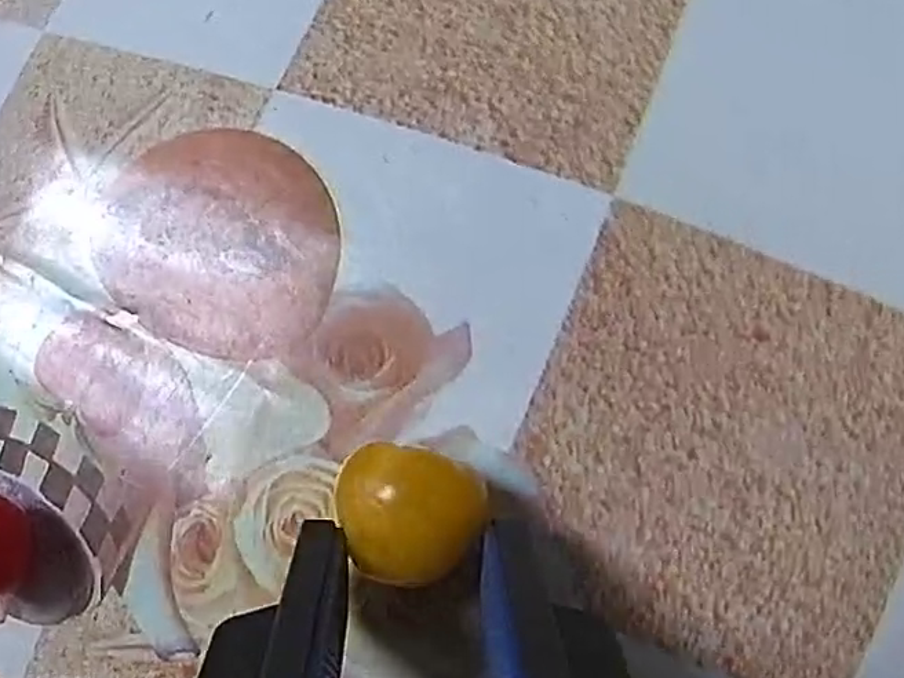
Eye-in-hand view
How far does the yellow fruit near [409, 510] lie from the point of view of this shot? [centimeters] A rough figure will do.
About 12 cm.
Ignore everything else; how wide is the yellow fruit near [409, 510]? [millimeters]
Roughly 21 mm.
